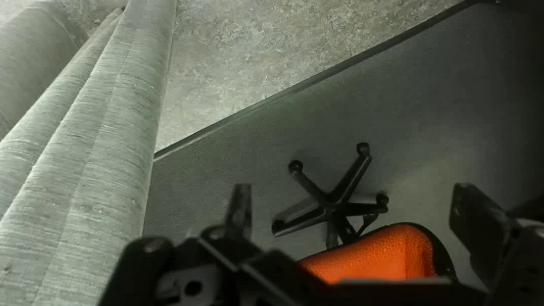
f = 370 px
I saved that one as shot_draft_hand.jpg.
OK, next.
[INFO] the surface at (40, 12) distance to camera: 1.13 meters
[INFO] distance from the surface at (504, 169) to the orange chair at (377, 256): 1.25 meters
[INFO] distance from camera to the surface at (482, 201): 0.14 meters
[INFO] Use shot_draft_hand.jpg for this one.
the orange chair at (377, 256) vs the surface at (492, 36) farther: The surface at (492, 36)
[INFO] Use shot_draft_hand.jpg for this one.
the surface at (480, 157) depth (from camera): 1.94 meters
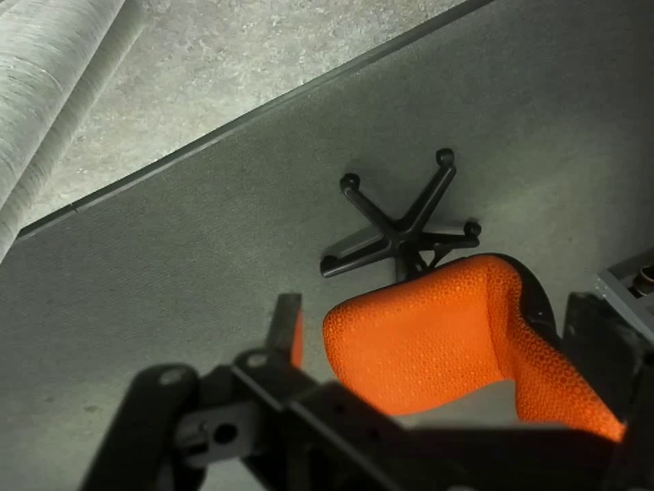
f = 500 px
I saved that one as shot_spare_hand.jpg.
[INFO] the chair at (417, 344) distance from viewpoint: 1.27 meters
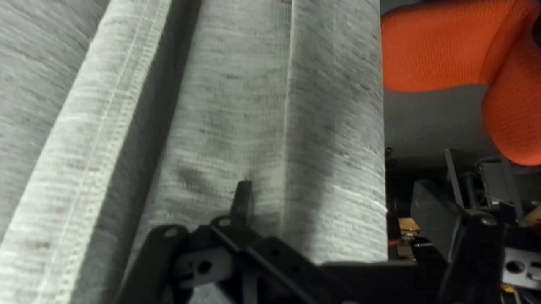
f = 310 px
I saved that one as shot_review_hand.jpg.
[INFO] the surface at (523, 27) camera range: 1.02 meters
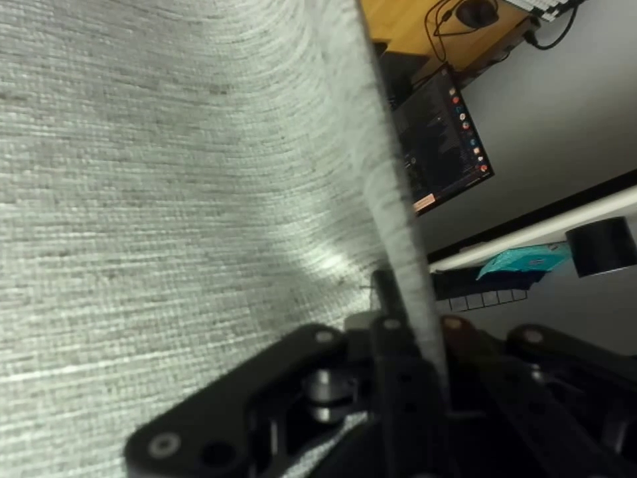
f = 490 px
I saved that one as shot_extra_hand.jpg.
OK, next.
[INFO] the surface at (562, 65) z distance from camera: 1.33 meters
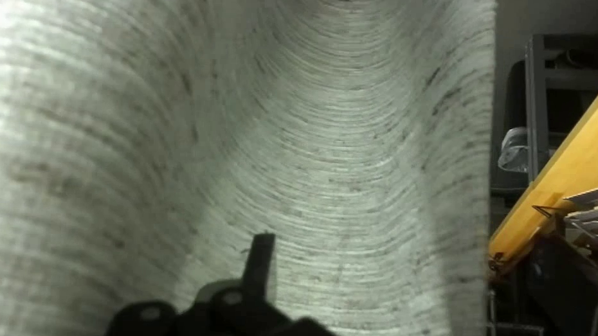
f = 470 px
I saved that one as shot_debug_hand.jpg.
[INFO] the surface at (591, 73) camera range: 2.33 meters
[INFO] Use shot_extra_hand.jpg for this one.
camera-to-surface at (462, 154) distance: 1.22 meters
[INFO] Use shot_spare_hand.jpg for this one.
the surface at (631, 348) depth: 0.12 meters
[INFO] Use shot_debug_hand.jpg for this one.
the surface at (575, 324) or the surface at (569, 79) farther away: The surface at (569, 79)
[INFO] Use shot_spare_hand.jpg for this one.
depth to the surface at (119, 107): 1.43 meters
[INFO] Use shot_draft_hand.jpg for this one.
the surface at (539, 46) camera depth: 1.69 meters
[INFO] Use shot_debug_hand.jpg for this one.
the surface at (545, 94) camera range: 2.20 meters
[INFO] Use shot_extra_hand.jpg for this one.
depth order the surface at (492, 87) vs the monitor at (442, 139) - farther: The surface at (492, 87)
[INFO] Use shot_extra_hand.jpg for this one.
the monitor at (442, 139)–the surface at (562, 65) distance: 0.40 meters
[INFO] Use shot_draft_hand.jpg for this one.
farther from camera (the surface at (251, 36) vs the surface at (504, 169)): The surface at (504, 169)
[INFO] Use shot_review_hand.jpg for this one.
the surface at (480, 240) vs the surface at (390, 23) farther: The surface at (390, 23)
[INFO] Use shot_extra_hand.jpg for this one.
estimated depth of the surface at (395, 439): 0.08 meters
